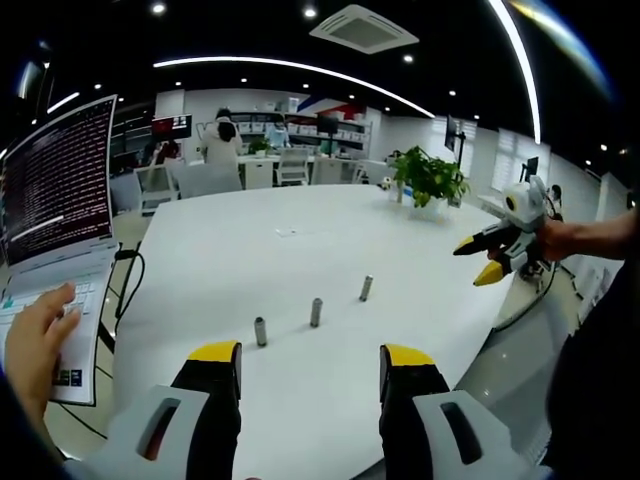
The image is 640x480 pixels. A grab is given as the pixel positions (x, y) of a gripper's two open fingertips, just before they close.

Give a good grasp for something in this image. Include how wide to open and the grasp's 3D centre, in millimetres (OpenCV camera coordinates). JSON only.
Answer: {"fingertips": [[300, 313], [331, 315]], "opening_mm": 49, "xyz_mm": [2, 104, 328]}

